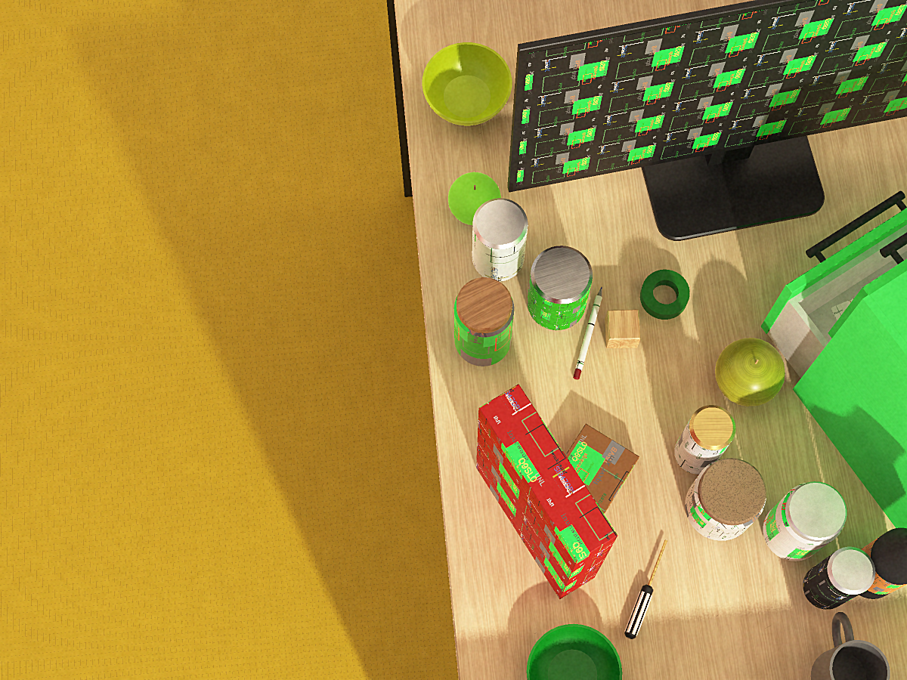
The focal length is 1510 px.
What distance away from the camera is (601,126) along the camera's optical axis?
1737 millimetres

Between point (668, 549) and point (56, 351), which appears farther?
point (56, 351)

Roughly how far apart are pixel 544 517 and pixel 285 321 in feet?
4.358

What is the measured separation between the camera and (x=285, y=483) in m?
2.713

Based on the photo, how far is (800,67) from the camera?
1.695 m

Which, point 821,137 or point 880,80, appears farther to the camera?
point 821,137

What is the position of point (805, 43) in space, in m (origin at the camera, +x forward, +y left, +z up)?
(1.639, -0.382, 0.322)

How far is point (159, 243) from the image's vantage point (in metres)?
2.854

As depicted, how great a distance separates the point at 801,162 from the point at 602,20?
328 mm

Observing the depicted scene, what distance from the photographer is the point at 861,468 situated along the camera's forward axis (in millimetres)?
1804

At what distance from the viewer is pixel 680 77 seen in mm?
1656

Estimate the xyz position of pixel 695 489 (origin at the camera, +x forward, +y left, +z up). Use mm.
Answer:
(1744, -280, -173)

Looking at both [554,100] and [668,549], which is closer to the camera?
[554,100]

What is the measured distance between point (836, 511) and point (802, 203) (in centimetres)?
44.2

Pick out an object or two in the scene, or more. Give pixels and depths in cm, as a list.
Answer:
- can (558, 287): 179.0 cm
- jar (725, 499): 172.2 cm

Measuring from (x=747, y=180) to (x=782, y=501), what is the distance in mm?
450

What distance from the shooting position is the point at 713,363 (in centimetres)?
187.5

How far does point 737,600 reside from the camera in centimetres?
178.7
